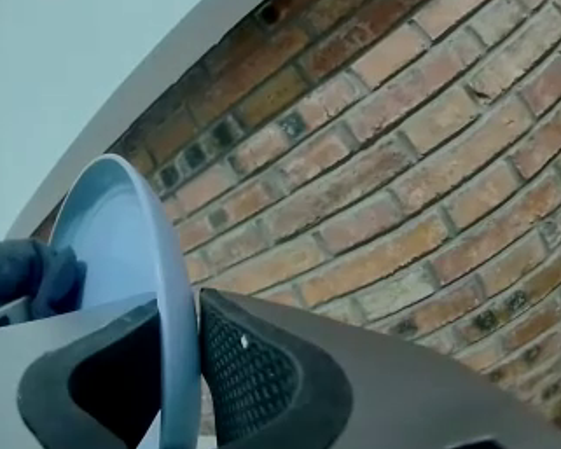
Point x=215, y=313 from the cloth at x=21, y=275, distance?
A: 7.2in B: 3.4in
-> A
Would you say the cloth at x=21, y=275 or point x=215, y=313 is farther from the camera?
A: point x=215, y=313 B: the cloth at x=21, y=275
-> B
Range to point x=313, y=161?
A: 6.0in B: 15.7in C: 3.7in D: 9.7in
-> B
